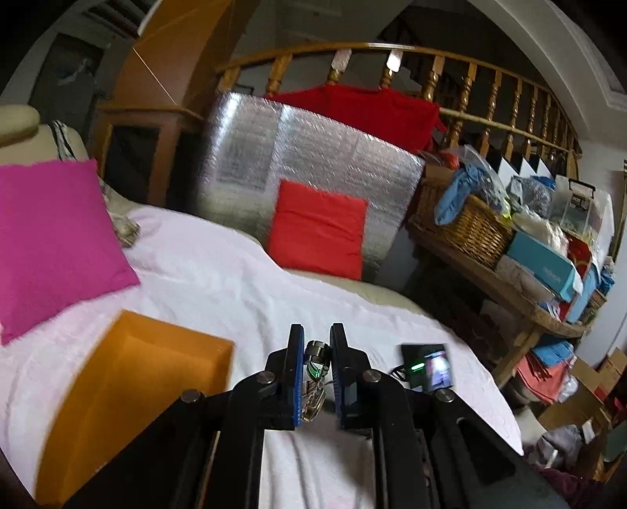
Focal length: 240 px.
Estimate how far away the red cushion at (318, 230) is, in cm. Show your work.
Real size ≈ 39.1 cm
Opposite edges: (272, 221), (362, 240)
Size in the image = √((362 − 272)² + (240 − 221)²) = 92 px
Depth = focal length × real size / size in the image = 240 × 39.1 / 92 = 102.0 cm
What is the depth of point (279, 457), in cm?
23.3
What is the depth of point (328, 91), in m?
0.849
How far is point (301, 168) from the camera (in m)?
0.982
